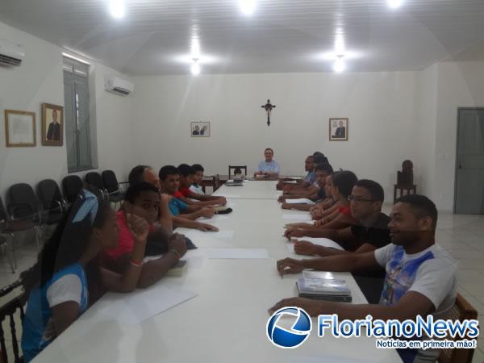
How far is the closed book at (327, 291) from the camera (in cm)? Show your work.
Endpoints: (296, 286), (350, 291)
True size ≈ 21.1 cm
Size in the image = sqrt((350 - 296)^2 + (291 - 286)^2) = 54 px
Focal length ≈ 400 px
Distance = focal length * true size / size in the image = 400 * 21.1 / 54 = 156.3 cm
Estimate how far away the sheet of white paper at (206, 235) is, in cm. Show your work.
Endpoints: (184, 234), (233, 234)
True size ≈ 31.7 cm
Size in the image = 233 - 184 = 49 px
Distance = focal length * true size / size in the image = 400 * 31.7 / 49 = 258.8 cm
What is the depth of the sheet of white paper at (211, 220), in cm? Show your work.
Endpoints: (197, 220), (227, 214)
True size ≈ 24.0 cm
Size in the image = sqrt((227 - 197)^2 + (220 - 214)^2) = 31 px
Distance = focal length * true size / size in the image = 400 * 24.0 / 31 = 309.7 cm
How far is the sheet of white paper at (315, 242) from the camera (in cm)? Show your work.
Endpoints: (292, 238), (343, 249)
True size ≈ 31.1 cm
Size in the image = sqrt((343 - 292)^2 + (249 - 238)^2) = 52 px
Distance = focal length * true size / size in the image = 400 * 31.1 / 52 = 239.2 cm
